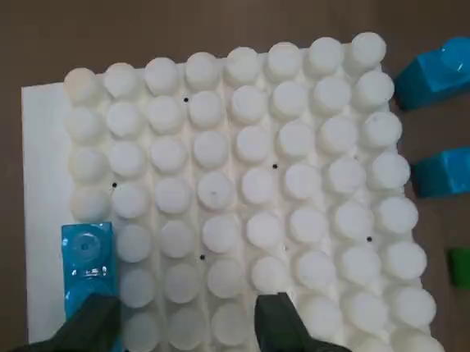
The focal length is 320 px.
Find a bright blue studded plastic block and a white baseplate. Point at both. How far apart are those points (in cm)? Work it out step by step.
Bright blue studded plastic block: pixel (441, 176), depth ~ 23.1 cm
White baseplate: pixel (347, 260), depth ~ 22.1 cm
Gap across the image ~ 9.5 cm
Depth gap = 23.1 - 22.1 = 1.0 cm
Total distance = sqrt(gap across the image**2 + depth gap**2) = sqrt(9.5**2 + 1.0**2) = 9.6 cm
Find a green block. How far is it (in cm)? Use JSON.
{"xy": [458, 264], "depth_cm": 24.6}
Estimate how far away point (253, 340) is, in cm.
22.2
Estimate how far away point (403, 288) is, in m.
0.217
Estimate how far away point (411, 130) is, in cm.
26.6
